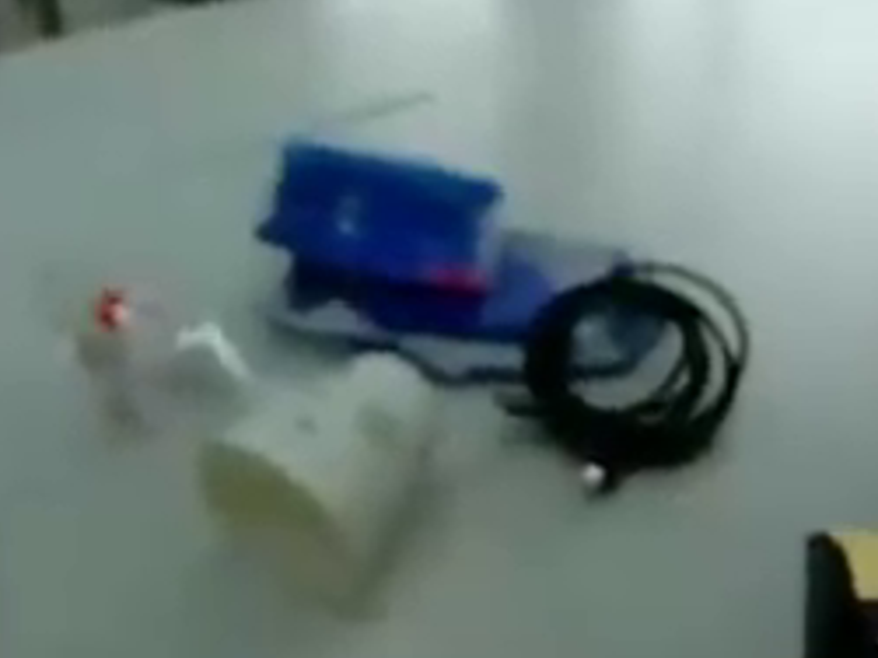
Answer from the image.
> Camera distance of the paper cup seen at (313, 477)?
Depth: 23.5 cm.
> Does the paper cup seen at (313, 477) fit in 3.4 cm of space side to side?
no
